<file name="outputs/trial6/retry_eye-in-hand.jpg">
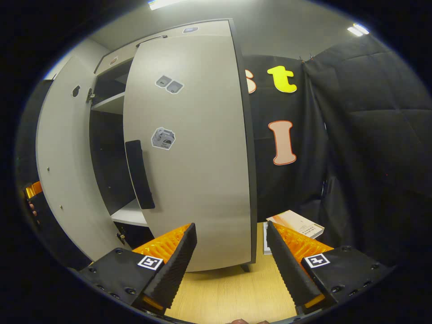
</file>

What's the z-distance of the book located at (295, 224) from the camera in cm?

56.7 cm

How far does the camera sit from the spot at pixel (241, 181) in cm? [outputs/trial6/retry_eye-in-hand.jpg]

30.5 cm

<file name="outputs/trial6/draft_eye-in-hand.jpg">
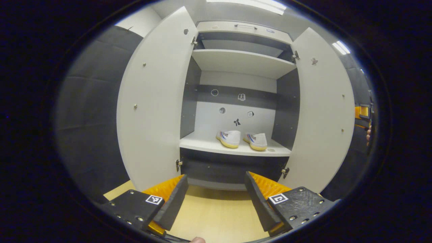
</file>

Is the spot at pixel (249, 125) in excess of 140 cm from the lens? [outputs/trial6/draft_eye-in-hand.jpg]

no

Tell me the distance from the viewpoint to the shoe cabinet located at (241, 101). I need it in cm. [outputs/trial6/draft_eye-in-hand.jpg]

64.7 cm

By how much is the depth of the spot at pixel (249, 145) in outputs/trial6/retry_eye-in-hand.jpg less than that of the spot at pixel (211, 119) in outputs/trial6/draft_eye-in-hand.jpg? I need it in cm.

39.4 cm

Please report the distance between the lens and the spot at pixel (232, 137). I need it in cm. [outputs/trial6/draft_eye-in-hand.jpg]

49.0 cm

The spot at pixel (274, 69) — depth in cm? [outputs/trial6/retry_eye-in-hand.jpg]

75.9 cm

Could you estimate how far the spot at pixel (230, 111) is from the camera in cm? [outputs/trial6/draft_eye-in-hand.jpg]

66.5 cm

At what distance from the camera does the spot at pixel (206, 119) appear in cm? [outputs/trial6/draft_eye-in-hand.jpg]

68.9 cm

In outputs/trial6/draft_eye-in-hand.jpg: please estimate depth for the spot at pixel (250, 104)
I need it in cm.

64.1 cm

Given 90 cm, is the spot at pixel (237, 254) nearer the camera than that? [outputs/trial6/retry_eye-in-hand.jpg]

yes

